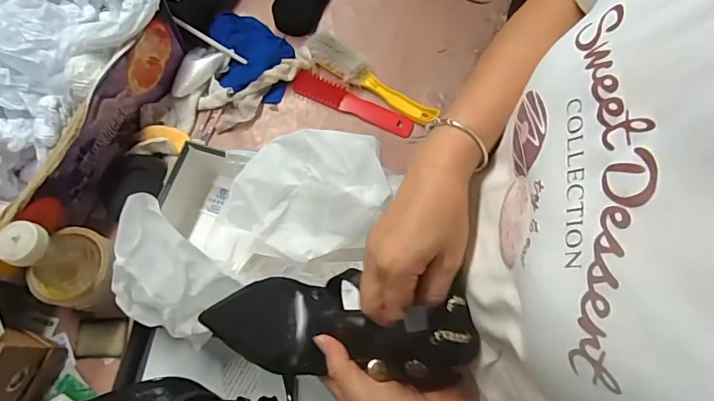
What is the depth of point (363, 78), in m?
0.68
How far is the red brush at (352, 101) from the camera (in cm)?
70.0
